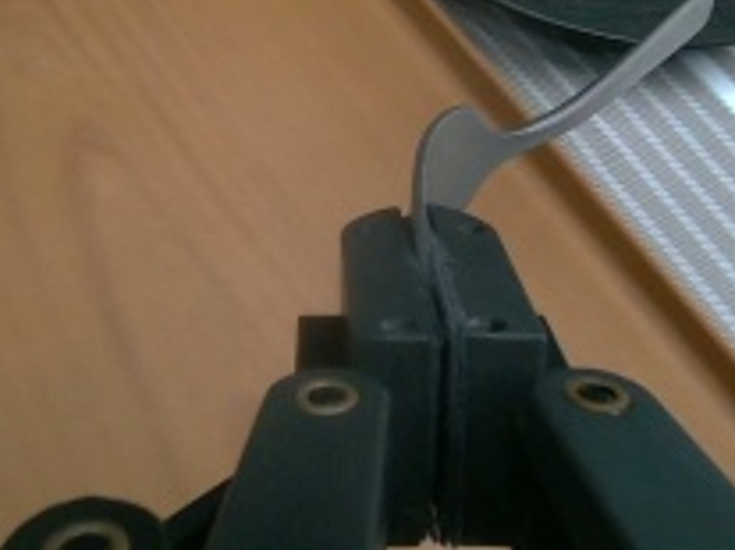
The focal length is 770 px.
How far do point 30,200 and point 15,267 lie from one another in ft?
0.070

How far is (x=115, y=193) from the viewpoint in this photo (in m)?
0.219

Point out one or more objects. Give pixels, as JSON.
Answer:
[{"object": "thin grey metal utensil", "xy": [534, 133]}]

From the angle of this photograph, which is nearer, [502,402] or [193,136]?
[502,402]

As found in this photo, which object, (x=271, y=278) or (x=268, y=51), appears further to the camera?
(x=268, y=51)

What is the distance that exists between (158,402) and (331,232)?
0.068m

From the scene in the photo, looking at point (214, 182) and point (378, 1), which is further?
point (378, 1)

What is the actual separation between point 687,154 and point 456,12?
94mm

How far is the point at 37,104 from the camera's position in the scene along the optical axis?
0.747ft

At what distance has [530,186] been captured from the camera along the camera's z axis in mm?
242

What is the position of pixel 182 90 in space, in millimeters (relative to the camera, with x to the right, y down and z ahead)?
(-58, -58, 238)

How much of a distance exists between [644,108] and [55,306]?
0.665 ft

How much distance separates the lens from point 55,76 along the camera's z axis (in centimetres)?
23.3

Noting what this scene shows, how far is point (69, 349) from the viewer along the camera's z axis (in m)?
0.198

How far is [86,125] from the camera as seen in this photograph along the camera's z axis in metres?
0.227

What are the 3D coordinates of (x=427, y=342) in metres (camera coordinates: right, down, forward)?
(0.006, 0.007, 0.083)

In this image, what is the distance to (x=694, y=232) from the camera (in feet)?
0.820

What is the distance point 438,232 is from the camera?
0.372 feet
